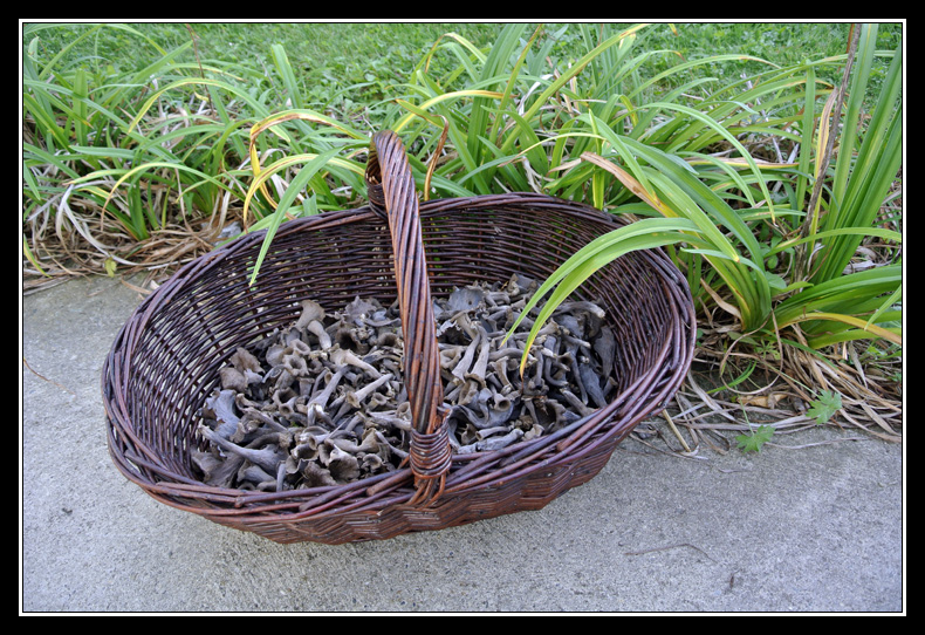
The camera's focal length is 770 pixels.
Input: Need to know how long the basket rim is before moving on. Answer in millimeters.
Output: Approx. 409 mm.
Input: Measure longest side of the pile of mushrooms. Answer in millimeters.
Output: Approx. 373 mm.
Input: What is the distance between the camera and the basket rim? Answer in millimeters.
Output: Approx. 498 mm.
